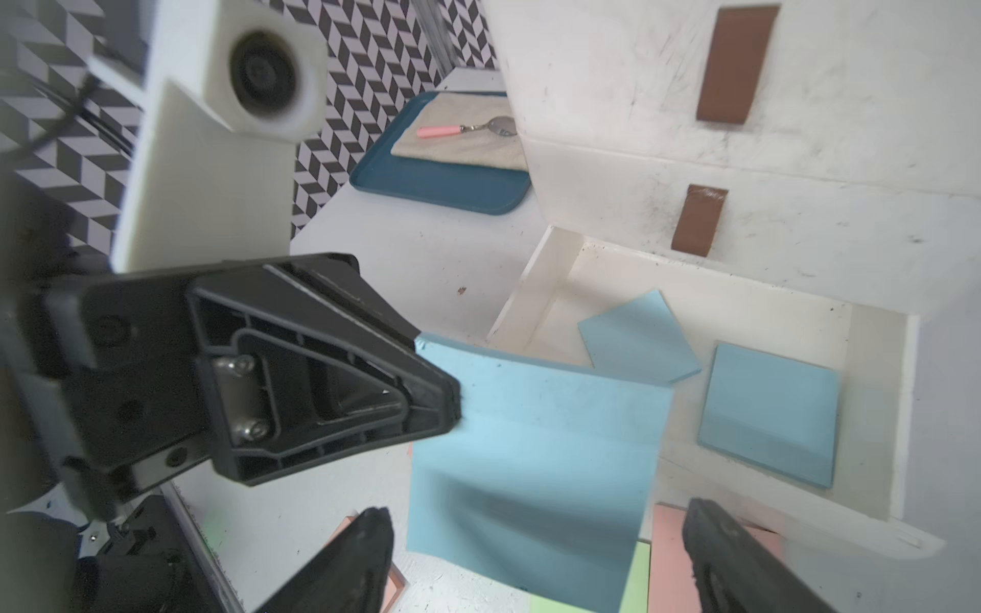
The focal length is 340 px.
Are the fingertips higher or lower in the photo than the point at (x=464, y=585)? The fingertips are higher in the photo.
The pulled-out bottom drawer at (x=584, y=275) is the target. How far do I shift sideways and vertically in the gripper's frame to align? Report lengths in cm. It's 6.9 centimetres to the right and 2.8 centimetres down in the gripper's frame.
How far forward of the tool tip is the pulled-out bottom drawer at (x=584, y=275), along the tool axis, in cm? 26.0 centimetres forward.
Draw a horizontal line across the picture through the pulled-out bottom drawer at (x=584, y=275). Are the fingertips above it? No.
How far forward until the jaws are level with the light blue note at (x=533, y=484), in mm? Looks like 14 millimetres.
